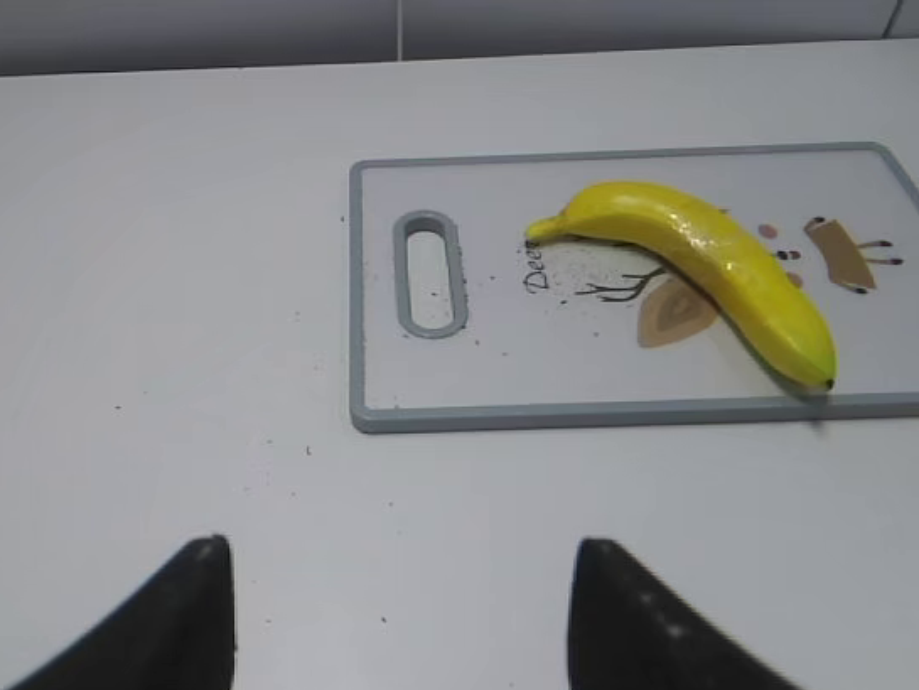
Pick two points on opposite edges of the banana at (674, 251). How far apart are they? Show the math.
Actual span ≈ 16.1 cm
Opposite edges: (573, 197), (831, 334)
Span in pixels = √((831 - 573)² + (334 - 197)²) = 292 px
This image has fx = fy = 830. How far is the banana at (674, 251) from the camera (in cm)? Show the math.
Distance = focal length · actual span / span in pixels = 830 · 16.1 / 292 = 45.8 cm
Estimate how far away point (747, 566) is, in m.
0.369
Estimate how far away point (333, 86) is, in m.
0.627
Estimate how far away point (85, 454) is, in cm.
41.4
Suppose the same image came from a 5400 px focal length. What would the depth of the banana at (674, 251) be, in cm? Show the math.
Distance = focal length · actual span / span in pixels = 5400 · 16.1 / 292 = 297.7 cm
